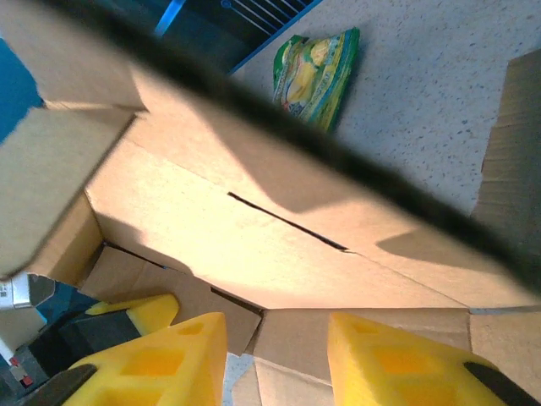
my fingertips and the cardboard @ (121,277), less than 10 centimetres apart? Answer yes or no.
No.
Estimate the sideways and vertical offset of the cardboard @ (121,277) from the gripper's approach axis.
Left: 11.5 centimetres, down: 8.5 centimetres.
